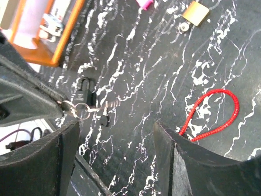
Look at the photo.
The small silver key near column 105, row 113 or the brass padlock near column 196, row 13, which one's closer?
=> The brass padlock
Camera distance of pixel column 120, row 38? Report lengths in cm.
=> 45.9 cm
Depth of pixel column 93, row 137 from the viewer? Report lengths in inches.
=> 19.4 in
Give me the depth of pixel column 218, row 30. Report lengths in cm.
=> 31.7 cm
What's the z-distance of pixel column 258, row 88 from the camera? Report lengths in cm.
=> 27.7 cm
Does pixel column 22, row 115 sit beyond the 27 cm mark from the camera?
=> No
